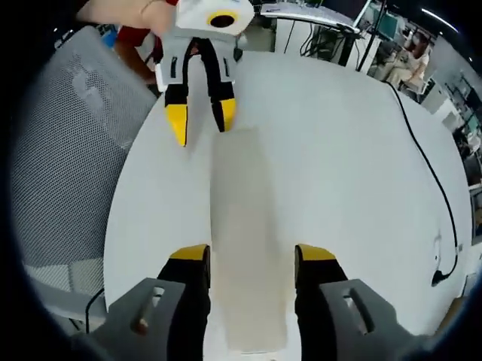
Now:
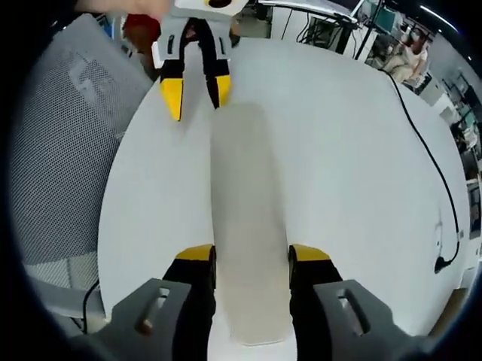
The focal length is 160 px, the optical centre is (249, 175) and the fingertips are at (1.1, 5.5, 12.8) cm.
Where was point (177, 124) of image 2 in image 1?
[182, 148]
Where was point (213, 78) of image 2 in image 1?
[218, 102]
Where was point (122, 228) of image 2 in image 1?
[128, 237]
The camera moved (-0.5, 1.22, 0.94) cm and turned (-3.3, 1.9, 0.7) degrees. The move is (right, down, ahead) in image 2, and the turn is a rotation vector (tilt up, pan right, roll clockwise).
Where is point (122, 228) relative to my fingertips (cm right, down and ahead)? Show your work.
Same point in image 1: (128, 237)
Lens distortion: too large to triangulate
Estimated depth ≈ 13.9 cm
Right of the camera ≈ -15.3 cm
Down from the camera ≈ 6.3 cm
Offset = (right, down, depth) - fingertips = (-15.3, 6.3, 13.9) - (1.1, 5.5, 12.8) = (-16.4, 0.8, 1.1) cm
Between the fingers? no
